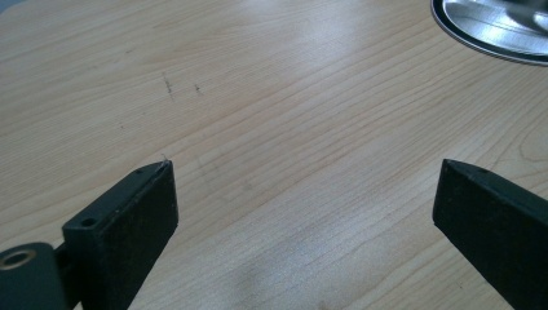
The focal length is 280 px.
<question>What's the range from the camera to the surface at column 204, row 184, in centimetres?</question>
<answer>around 17.6 cm</answer>
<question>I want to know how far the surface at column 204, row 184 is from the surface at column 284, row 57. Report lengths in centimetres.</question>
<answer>around 12.8 cm</answer>
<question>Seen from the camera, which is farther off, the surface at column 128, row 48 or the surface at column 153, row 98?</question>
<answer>the surface at column 128, row 48</answer>
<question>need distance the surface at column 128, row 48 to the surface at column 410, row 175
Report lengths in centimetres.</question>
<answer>around 27.3 cm</answer>
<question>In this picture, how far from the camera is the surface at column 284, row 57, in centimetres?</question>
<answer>around 23.6 cm</answer>
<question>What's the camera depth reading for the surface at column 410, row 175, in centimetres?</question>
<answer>around 16.3 cm</answer>
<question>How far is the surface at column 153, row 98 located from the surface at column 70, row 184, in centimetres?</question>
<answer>around 8.6 cm</answer>
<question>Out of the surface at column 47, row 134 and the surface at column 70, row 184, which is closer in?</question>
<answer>the surface at column 70, row 184</answer>
